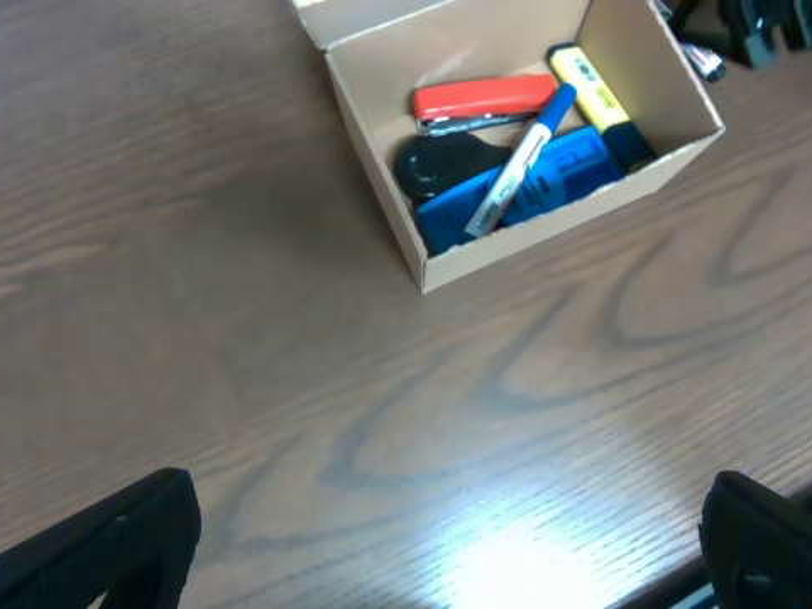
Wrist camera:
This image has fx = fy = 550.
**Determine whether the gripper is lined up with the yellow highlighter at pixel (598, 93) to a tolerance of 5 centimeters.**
no

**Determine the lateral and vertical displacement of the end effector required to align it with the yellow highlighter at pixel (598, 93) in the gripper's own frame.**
10.8 centimeters right, 3.6 centimeters up

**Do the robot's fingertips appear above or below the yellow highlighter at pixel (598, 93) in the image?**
below

